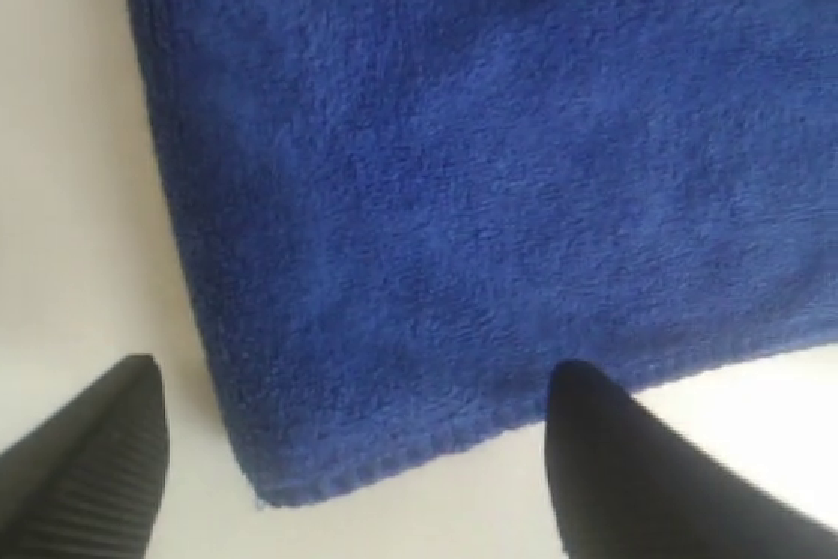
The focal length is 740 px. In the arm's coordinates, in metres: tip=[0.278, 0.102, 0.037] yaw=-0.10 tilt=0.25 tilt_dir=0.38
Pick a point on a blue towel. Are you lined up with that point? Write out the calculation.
Blue towel: at (482, 135)
Where the gripper would land: (333, 375)
Offset right in the image ~ 0.031 m
Offset up in the image ~ 0.041 m
Image right, in the arm's axes = (cos(yaw), sin(yaw)) = (cos(-0.10), sin(-0.10)) = (0.995, -0.100)
Image up, in the arm's axes = (-sin(yaw), cos(yaw)) = (0.100, 0.995)
Move = offset right * image right + offset up * image up = 0.031 * (0.995, -0.100) + 0.041 * (0.100, 0.995) = (0.035, 0.038) m
New position = tip + move = (0.278, 0.102) + (0.035, 0.038) = (0.313, 0.140) m
Distance to move = sqrt(0.035**2 + 0.038**2) = 0.052 m
Lined up (within 0.02 m)? 0.052 >= 0.02, so no
